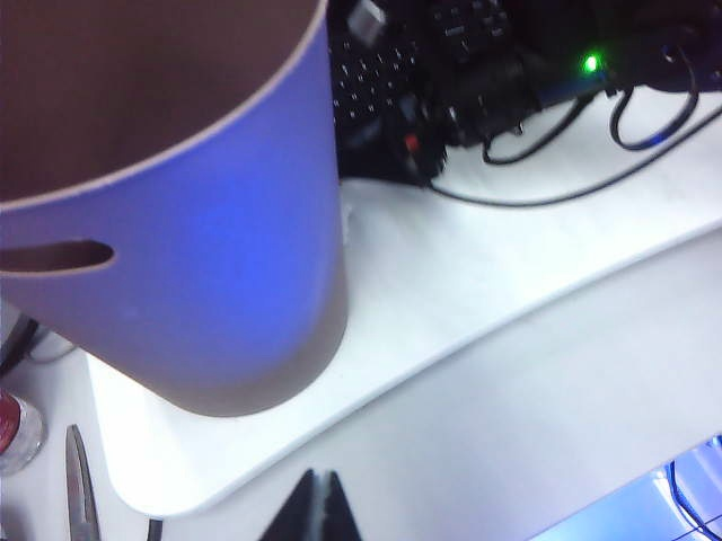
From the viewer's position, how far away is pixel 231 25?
0.941 feet

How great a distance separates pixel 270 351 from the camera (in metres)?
0.294

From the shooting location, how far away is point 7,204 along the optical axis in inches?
5.74

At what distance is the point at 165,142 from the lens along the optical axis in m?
0.341

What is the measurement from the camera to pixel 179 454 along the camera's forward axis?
360 mm

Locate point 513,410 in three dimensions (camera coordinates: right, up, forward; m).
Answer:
(0.112, -0.109, 0.403)

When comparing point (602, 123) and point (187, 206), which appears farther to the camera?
point (602, 123)

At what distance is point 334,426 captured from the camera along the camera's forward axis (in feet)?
1.322

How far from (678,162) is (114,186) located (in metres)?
0.487

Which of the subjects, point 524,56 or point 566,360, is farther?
point 566,360

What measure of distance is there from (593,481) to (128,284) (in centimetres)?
34.7

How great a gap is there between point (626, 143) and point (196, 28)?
0.360m

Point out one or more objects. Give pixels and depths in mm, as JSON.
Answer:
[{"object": "bin", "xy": [204, 225], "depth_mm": 181}]

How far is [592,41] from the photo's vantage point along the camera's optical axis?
309 mm

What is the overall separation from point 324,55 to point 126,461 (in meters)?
0.310

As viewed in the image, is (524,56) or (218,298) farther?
(524,56)

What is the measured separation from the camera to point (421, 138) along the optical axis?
1.149 ft

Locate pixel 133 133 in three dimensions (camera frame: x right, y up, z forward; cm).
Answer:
(-15.2, 8.9, 33.1)
